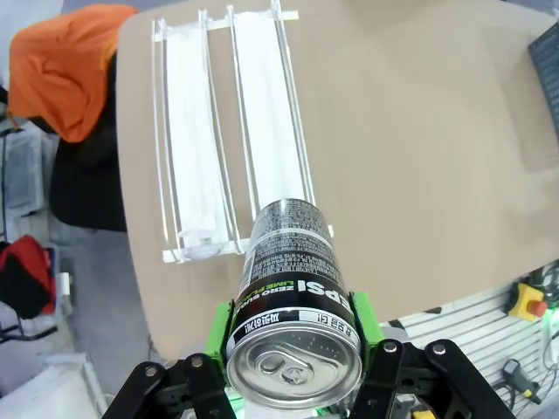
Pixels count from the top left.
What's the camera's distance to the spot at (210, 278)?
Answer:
45.2 cm.
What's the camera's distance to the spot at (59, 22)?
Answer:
56.7 cm.
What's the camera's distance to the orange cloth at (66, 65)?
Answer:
68.2 cm.
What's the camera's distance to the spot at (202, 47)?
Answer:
44.6 cm.
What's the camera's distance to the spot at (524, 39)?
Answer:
47.4 cm.
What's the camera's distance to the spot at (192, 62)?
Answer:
44.6 cm.
